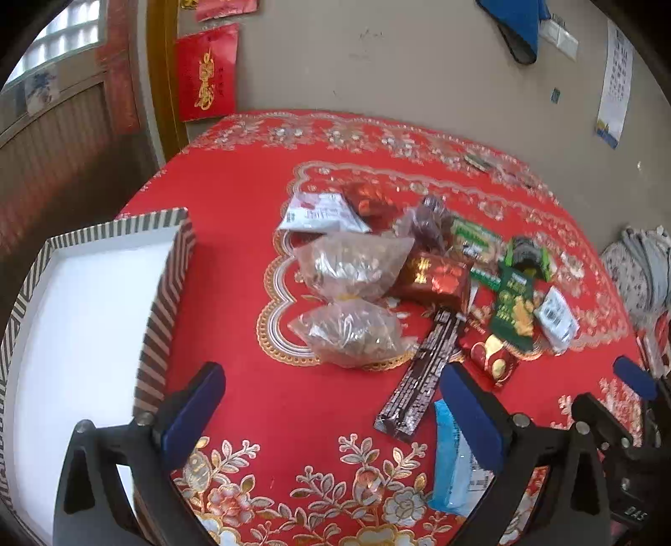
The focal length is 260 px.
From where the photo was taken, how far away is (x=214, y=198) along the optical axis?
0.850 ft

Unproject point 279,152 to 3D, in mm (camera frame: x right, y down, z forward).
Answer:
(-77, -203, 340)

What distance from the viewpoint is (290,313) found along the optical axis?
18.1cm

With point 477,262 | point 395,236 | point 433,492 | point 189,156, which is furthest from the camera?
point 189,156

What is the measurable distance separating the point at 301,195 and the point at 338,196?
40 millimetres

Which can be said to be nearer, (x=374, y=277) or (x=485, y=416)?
(x=485, y=416)

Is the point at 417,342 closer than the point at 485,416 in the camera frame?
No

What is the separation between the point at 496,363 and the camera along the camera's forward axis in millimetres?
158

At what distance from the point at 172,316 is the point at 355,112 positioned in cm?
59.8

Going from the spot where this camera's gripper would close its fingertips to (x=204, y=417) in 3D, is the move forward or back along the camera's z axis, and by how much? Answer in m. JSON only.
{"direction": "back", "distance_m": 0.048}

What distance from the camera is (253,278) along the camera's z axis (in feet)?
0.65

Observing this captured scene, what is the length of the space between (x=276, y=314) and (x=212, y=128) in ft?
1.52

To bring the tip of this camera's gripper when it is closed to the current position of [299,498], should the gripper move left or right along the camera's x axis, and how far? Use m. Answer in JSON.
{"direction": "left", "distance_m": 0.018}

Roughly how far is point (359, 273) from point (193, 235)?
15.2 cm

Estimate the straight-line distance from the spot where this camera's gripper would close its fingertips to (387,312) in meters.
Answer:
0.04

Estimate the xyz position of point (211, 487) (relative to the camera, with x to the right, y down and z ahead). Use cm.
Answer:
(-7.0, 11.6, 10.4)

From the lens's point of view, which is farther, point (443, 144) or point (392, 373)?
point (443, 144)

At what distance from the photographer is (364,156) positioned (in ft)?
1.16

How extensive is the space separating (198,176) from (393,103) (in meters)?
0.48

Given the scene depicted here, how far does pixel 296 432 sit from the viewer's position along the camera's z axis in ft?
0.44

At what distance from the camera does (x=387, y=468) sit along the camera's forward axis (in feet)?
0.40

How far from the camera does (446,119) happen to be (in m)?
0.50

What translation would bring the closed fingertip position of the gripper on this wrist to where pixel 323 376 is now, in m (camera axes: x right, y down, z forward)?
(-0.005, 0.021, 0.026)

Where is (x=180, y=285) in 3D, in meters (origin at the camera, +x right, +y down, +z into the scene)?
(-0.119, -0.003, 0.178)

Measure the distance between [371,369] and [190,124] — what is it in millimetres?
740

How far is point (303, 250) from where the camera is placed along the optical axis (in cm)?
18.7

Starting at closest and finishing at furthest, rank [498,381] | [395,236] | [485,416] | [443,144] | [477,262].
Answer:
[485,416], [498,381], [477,262], [395,236], [443,144]
